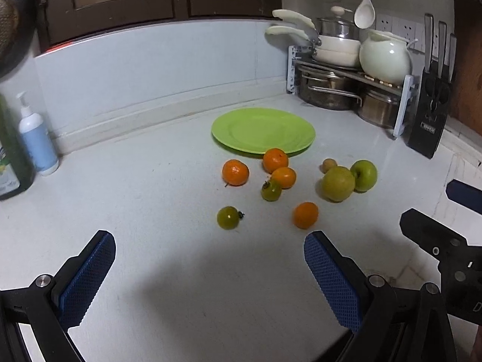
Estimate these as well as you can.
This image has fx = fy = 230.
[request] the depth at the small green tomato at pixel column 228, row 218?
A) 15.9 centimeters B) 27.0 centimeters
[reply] B
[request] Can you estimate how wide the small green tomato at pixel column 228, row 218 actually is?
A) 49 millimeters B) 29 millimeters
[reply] B
